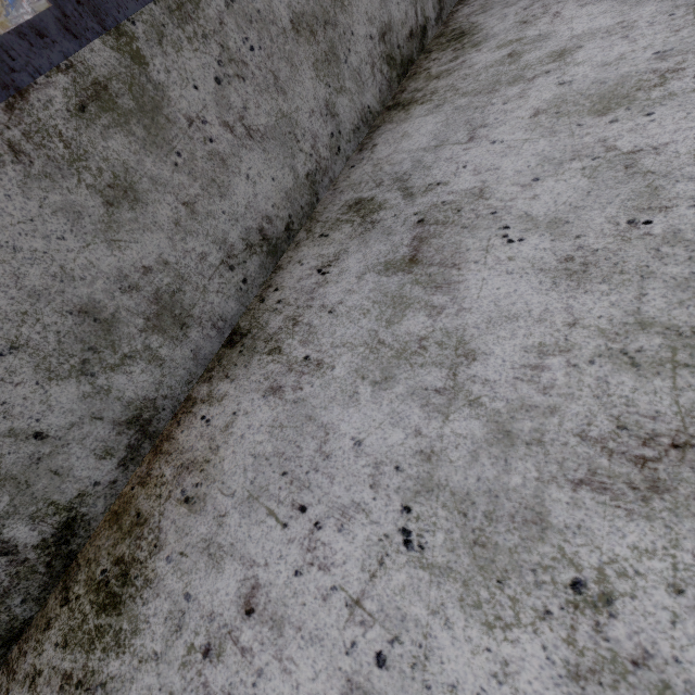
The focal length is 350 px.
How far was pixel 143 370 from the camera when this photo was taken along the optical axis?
3.55 feet

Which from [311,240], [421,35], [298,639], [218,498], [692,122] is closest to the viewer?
[298,639]

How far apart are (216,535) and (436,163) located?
4.89 ft

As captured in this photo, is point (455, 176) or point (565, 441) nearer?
point (565, 441)

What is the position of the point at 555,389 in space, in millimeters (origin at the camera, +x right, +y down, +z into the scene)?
(437, 88, 730)

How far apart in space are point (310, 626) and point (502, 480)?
0.46 m

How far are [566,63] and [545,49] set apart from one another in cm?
22

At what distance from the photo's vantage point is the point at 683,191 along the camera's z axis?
2.86 ft

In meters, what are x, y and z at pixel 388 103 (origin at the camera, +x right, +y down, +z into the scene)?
(0.23, -1.37, 1.95)

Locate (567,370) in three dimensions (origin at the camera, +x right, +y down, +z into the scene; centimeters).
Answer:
(47, 5, 74)

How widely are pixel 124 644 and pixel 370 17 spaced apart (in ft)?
8.46

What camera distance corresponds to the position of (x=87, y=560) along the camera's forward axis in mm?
981

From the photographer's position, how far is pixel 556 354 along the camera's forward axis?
770 mm

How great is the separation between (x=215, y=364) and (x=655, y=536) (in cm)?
121

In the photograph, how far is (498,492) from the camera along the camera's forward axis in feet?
2.19

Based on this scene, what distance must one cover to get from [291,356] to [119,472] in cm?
63

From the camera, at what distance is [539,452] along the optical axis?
0.68 metres

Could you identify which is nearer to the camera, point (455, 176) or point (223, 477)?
point (223, 477)

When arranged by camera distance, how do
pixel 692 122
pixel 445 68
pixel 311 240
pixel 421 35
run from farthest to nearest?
pixel 421 35 → pixel 445 68 → pixel 311 240 → pixel 692 122

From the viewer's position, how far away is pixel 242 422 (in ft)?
3.40

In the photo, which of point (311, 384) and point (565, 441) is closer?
point (565, 441)

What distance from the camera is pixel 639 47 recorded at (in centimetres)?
129

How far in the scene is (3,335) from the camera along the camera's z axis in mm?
812
